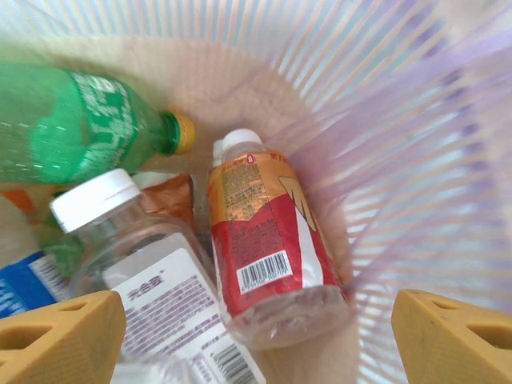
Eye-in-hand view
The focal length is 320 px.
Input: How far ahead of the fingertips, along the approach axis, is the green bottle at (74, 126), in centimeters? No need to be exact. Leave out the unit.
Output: 8
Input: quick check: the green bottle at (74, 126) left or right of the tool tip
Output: left
